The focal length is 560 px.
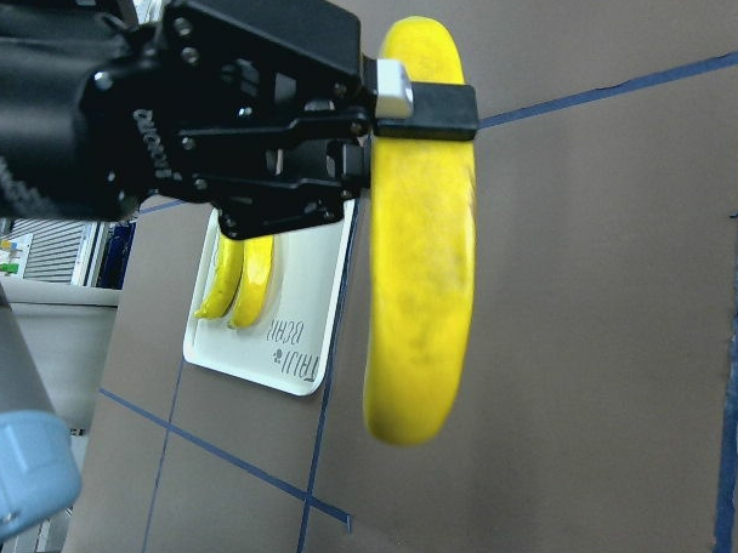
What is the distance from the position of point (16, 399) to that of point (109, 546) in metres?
0.925

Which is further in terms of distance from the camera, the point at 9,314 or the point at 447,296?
the point at 9,314

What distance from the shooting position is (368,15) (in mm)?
730

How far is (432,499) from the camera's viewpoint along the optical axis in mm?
487

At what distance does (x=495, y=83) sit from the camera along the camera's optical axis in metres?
0.534

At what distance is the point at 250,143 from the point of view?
0.188 m

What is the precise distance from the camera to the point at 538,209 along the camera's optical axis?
467mm

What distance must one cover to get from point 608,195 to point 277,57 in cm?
32.1

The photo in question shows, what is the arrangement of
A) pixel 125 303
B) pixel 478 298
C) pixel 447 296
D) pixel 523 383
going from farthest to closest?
pixel 125 303
pixel 478 298
pixel 523 383
pixel 447 296

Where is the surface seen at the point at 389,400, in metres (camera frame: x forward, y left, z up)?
(0.181, -0.006, -0.040)

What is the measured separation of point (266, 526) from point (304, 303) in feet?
0.869

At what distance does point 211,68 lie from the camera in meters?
0.192

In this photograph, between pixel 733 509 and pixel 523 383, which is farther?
pixel 523 383

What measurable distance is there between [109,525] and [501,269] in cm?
90.9

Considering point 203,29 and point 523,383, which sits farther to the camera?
point 523,383

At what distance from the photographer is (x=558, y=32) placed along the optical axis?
1.609 feet

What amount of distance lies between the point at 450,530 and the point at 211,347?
507mm

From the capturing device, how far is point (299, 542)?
2.002 ft

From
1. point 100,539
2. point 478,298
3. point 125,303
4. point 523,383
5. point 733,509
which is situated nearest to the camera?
point 733,509

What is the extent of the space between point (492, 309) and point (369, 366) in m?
0.316

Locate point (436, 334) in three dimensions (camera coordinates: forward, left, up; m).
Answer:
(0.175, -0.021, -0.018)

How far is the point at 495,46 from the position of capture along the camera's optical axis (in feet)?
1.786

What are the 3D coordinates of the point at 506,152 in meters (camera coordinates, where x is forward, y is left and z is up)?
(0.506, -0.125, 0.113)
